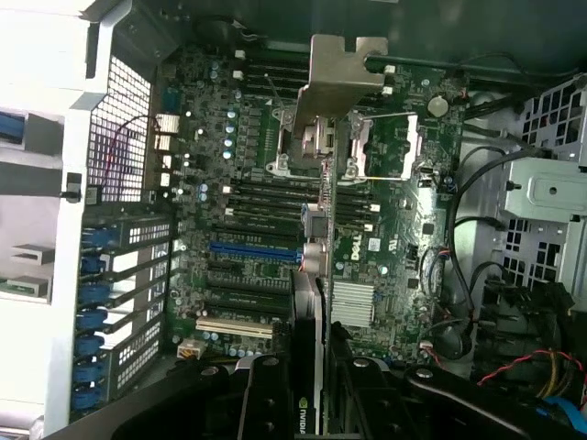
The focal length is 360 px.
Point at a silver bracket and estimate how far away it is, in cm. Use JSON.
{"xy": [547, 188], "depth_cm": 28.4}
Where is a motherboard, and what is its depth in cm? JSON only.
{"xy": [248, 185], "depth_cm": 37.4}
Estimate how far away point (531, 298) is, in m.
0.28
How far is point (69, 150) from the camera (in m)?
0.23
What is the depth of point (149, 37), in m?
0.28
